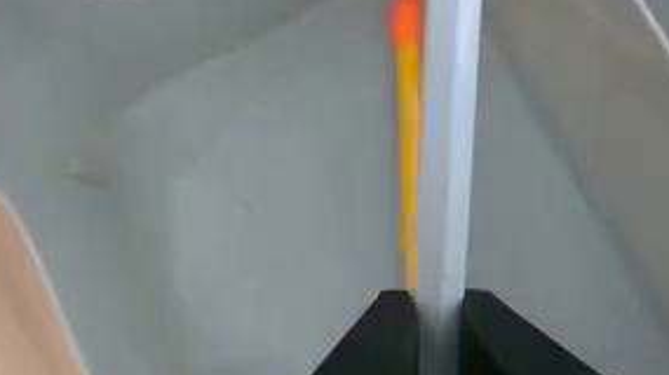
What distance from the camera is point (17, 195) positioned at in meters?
0.175

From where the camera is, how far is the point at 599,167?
7.94 inches

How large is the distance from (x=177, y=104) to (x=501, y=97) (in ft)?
0.315

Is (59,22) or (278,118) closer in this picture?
(59,22)

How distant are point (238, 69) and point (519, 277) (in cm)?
10.2

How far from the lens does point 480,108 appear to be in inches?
8.80

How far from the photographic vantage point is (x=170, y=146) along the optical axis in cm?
23.0

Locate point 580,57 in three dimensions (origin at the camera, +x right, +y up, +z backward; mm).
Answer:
(59, 31, -179)

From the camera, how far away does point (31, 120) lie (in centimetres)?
19.3

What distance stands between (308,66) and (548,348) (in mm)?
157

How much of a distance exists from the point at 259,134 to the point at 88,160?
0.051 meters

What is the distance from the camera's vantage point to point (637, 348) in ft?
0.669

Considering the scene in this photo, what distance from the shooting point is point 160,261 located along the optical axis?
0.736ft

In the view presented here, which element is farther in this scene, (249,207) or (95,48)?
(249,207)

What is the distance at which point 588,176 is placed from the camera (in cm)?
21.0

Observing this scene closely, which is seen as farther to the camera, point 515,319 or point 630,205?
point 630,205

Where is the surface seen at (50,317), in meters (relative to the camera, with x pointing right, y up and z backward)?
(-0.083, -0.038, -0.228)

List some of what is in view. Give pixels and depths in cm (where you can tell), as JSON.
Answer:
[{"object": "orange-yellow pencil", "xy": [409, 116]}, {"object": "long pale pencil", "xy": [456, 43], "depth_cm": 9.7}]
